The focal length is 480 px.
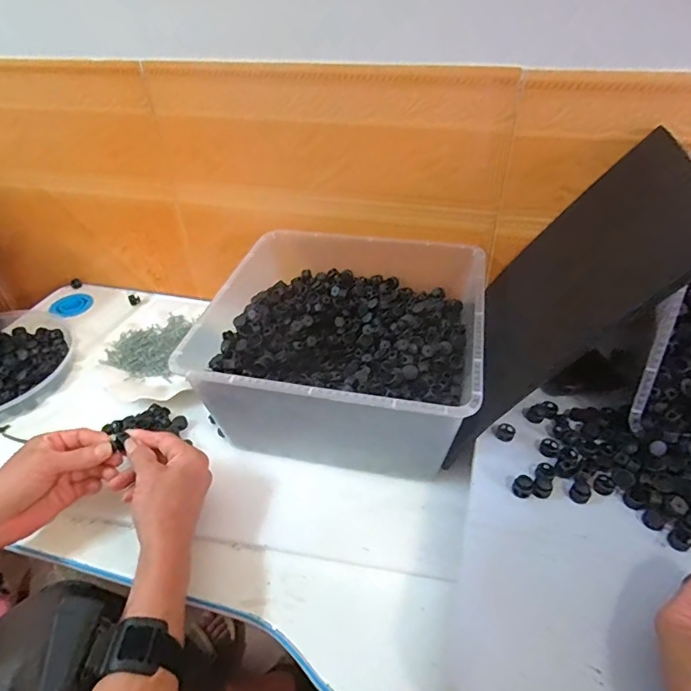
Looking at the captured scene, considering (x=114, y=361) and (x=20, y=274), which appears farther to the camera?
(x=20, y=274)

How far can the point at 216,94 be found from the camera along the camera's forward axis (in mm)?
584

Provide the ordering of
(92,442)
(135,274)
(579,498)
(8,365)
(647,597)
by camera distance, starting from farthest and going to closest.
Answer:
(135,274) > (8,365) > (92,442) > (579,498) > (647,597)

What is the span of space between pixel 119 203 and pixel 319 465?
0.52m

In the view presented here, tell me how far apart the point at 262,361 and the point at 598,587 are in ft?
1.24

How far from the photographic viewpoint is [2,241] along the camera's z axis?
2.766ft

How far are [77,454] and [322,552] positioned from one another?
0.26 metres

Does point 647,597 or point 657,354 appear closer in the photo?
point 647,597

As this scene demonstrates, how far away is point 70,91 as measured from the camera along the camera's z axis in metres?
0.65

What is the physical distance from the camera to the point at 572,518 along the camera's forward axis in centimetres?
42.6

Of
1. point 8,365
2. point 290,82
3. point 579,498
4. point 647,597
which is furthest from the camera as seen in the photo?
point 8,365

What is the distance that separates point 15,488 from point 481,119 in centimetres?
60.4

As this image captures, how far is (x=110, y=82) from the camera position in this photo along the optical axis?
2.042ft

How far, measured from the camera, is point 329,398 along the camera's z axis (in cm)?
43.1

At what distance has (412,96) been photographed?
54.0 centimetres

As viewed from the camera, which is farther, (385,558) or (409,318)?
(409,318)

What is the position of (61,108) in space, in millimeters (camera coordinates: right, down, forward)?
(-393, -328, 668)

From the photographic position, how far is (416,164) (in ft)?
1.93

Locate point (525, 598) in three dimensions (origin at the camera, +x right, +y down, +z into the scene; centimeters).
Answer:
(14.1, 19.8, 37.7)

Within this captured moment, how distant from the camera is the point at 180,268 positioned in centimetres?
80.0

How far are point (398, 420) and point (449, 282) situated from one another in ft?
0.97

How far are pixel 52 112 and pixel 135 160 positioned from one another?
128 mm

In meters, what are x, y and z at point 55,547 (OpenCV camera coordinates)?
(-0.294, 0.205, 0.490)
